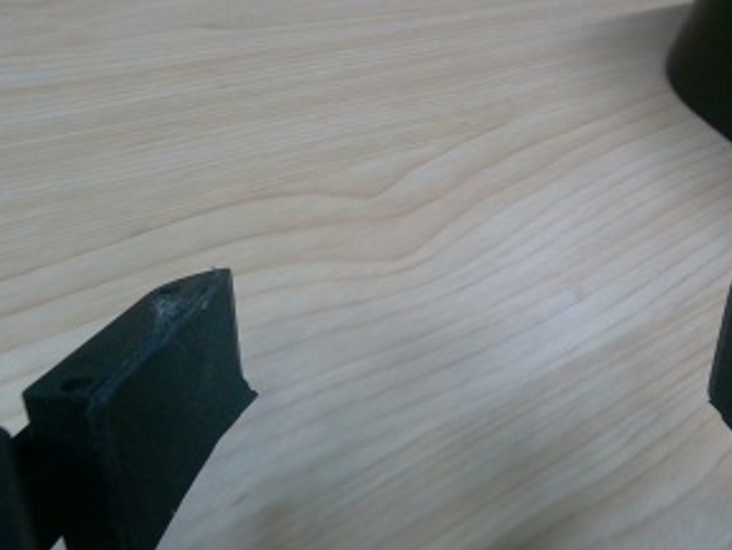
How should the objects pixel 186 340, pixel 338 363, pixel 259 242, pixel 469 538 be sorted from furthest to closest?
pixel 259 242
pixel 338 363
pixel 469 538
pixel 186 340

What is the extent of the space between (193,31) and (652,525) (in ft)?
0.734

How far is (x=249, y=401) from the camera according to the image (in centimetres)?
12.3

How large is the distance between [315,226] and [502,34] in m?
0.131

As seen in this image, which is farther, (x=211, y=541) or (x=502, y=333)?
(x=502, y=333)

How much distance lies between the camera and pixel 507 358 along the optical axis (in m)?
0.134

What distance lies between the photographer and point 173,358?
0.259 ft

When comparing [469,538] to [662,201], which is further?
[662,201]

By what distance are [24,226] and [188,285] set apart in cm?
9.4

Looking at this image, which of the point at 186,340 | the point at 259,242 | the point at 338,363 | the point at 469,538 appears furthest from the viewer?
the point at 259,242

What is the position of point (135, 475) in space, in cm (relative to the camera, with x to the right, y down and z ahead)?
(-2.8, 2.5, 7.0)

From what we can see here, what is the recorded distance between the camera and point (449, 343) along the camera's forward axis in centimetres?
13.7

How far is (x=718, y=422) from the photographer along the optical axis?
0.123 metres

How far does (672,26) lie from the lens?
23.7cm

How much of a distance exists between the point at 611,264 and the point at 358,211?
7.5cm

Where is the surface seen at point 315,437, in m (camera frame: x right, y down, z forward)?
(-0.011, 0.036, 0.123)

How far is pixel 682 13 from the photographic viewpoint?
24.5cm

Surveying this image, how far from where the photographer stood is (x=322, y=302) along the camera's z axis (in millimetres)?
144

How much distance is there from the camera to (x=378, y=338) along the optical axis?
0.452 ft

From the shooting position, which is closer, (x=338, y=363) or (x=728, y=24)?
(x=338, y=363)

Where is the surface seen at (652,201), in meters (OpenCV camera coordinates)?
(0.092, -0.024, 0.168)

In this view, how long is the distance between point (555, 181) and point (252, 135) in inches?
3.93

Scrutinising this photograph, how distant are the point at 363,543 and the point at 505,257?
0.084 meters
